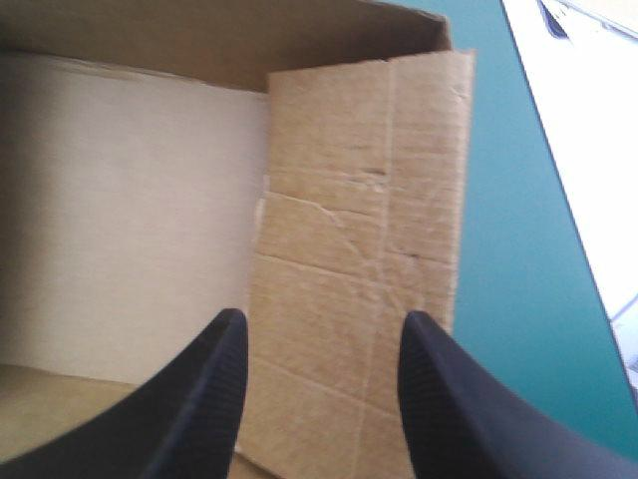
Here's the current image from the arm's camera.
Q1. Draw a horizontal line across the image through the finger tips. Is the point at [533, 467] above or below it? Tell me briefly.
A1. In the image, the point at [533, 467] is below the finger tips.

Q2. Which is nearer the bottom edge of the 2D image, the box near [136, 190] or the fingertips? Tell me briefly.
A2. The fingertips are nearer the bottom of the 2D image than the box near [136, 190].

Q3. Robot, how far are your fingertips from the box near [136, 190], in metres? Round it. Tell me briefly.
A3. The box near [136, 190] is located 0.19 metres from the end effector's fingertips.

